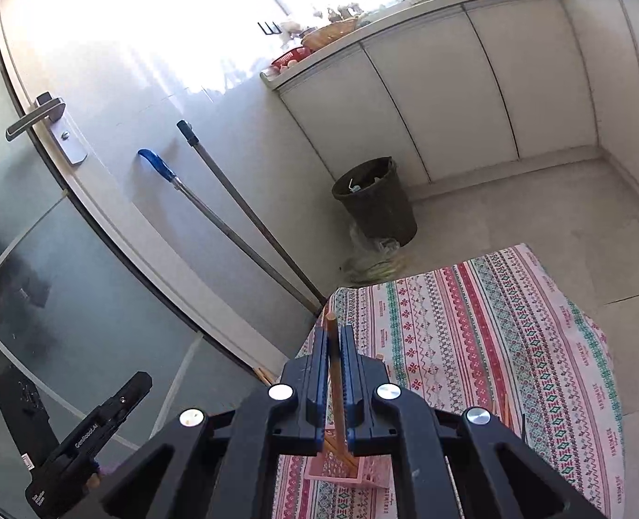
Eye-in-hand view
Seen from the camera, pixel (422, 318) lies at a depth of 47.3 centimeters.
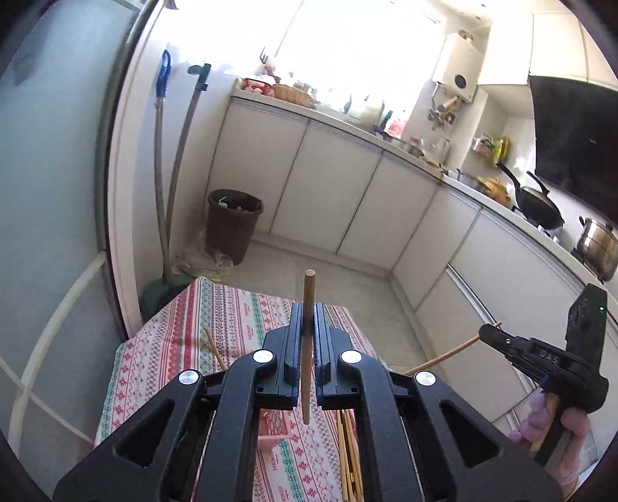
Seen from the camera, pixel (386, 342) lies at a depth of 101.5 centimeters.
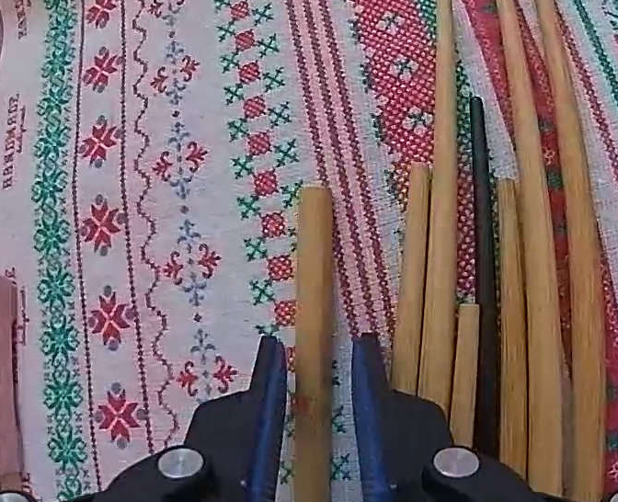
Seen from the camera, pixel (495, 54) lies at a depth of 12.6 centimeters.
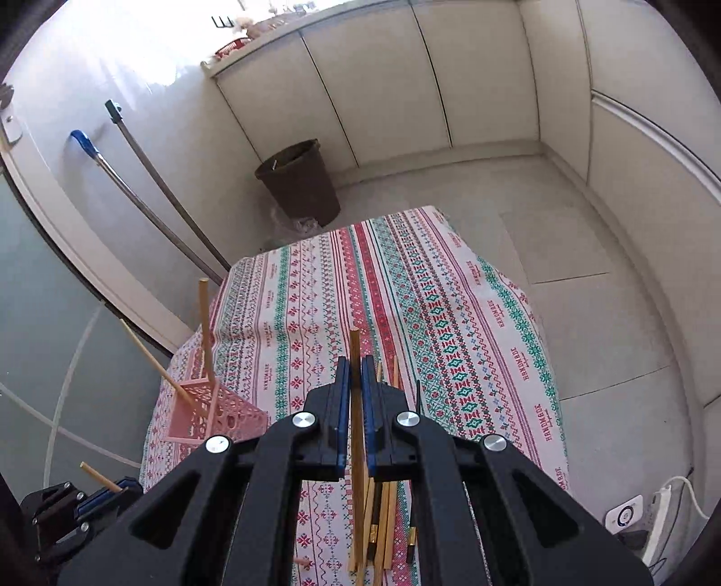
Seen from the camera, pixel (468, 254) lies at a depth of 36.8 centimeters.
